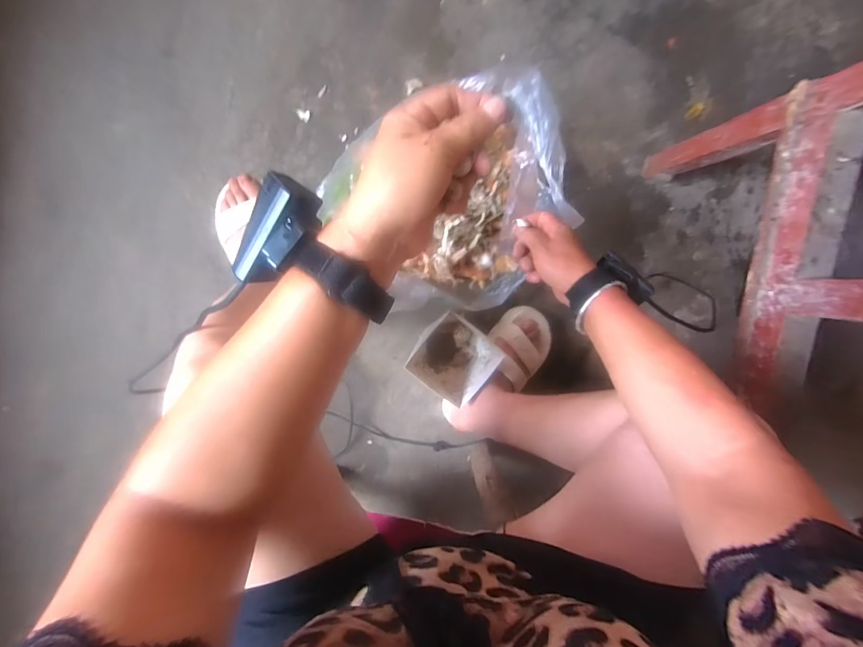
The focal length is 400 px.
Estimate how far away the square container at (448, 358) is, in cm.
71.5
